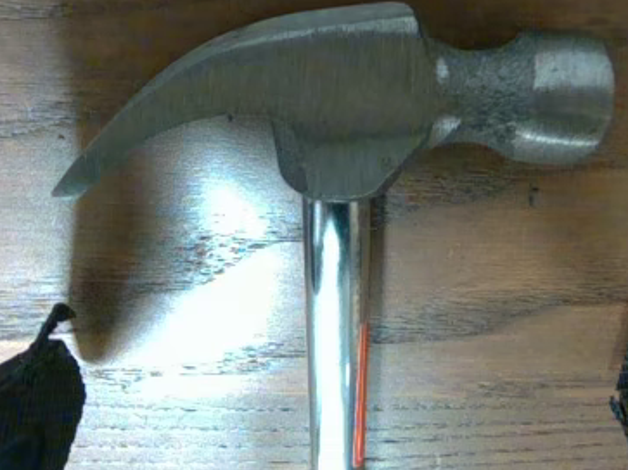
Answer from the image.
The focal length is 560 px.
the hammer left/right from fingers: Right 0.3 cm
